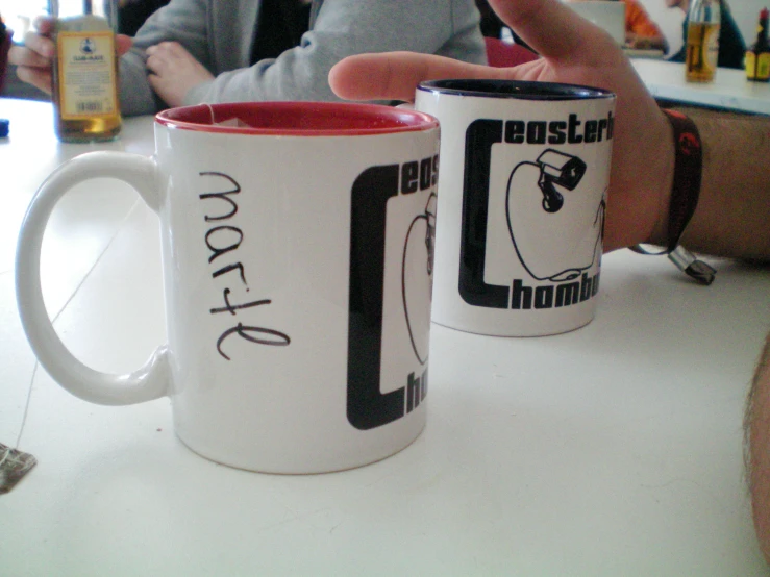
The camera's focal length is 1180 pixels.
Which one is deeper in the image, the black mug rim at <513, 89> or the red mug rim at <297, 118>? Answer in a sentence.
Of the red mug rim at <297, 118> and the black mug rim at <513, 89>, the more remote from the camera is the black mug rim.
Please report the distance between the lens and the mug handle at <32, 290>. Answer in a sentence.
Looking through the camera, the mug handle at <32, 290> is about 32.9 cm away.
Find how much deeper the point at <568, 191> is than the white ceramic mug at <273, 280> in this image. Answer in a sentence.
Along the optical axis, the point at <568, 191> lies beyond the white ceramic mug at <273, 280> by 11.2 cm.
How far from the camera would you say the point at <529, 299> is? Answer in a sentence.
The camera sees the point at <529, 299> at a depth of 43.7 cm.
What distance separates the point at <298, 383> from the camera? Answer in a sentence.
From the lens, the point at <298, 383> is about 32.4 cm away.
Report the point-to-point distance between the mug handle at <32, 290> and the white ceramic mug at <273, 280>. Answer in a sentence.
The straight-line distance between the mug handle at <32, 290> and the white ceramic mug at <273, 280> is 6.9 cm.
